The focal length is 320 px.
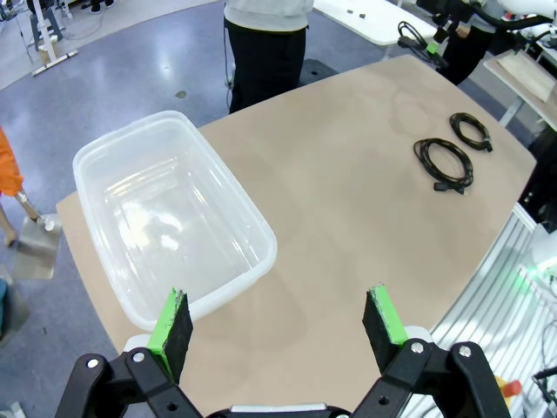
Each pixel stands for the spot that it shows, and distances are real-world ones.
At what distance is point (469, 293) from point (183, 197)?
696mm

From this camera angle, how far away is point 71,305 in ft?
4.05

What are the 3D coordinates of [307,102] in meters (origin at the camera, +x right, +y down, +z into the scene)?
(0.075, -0.276, 0.735)

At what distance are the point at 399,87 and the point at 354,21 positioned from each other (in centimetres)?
49.8

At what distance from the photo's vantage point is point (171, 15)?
276.7 centimetres

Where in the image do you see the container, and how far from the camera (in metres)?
(262, 239), 0.409 metres

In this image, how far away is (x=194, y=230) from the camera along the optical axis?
519mm

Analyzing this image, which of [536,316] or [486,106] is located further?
[486,106]

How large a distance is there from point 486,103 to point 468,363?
127.92 inches

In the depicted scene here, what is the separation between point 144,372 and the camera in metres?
0.08

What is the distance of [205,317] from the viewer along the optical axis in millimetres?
447

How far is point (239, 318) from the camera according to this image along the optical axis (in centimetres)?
45.3

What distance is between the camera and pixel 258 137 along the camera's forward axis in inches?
25.69

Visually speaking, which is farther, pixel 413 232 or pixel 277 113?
pixel 277 113

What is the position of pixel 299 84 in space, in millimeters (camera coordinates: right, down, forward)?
(120, -683, 1555)

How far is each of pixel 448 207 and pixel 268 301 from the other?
0.43 metres

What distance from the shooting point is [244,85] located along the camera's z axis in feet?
3.39

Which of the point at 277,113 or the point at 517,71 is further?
the point at 517,71
